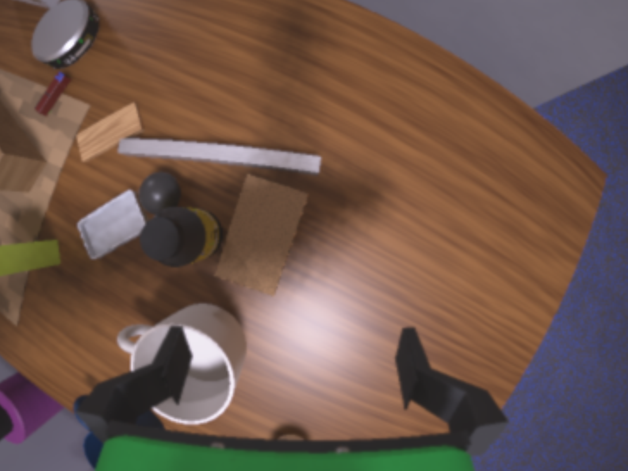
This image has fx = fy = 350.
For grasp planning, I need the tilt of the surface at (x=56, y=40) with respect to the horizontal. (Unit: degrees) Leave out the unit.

1

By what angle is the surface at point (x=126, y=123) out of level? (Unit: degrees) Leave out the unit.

1

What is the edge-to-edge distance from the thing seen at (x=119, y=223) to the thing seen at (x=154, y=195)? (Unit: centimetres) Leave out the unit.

1

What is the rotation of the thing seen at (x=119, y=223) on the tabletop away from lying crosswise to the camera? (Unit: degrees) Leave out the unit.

24

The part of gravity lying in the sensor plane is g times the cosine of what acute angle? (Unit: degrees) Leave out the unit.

88

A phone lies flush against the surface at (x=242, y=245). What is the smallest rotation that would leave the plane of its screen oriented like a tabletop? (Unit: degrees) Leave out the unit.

0

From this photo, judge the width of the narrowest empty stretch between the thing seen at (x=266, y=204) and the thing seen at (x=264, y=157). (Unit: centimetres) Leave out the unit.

1

